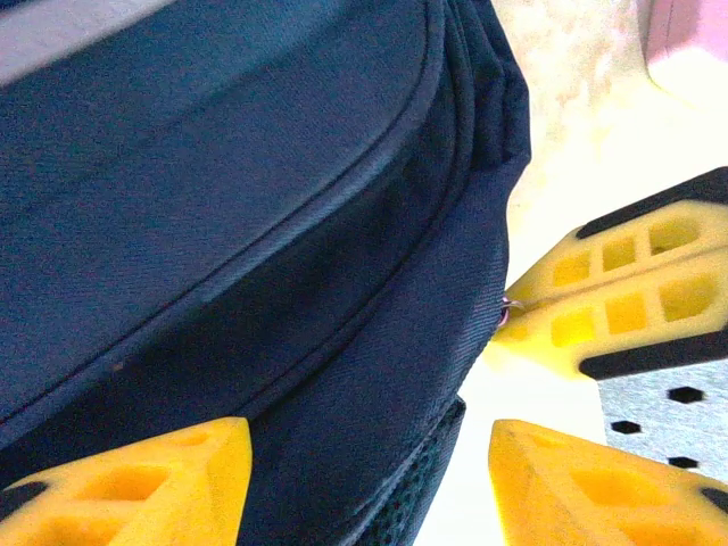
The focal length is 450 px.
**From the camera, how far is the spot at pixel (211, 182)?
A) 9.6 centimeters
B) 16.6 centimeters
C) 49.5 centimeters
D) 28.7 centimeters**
A

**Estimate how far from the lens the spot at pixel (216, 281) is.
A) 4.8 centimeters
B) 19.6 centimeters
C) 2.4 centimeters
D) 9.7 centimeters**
D

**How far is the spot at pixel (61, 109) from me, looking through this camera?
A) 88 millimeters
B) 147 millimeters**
A

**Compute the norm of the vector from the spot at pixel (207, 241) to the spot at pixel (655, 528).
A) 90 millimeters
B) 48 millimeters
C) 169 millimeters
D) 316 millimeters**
A

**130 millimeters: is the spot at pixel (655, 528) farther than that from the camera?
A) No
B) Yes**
A

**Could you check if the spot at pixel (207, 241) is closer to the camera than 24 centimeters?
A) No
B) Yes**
B

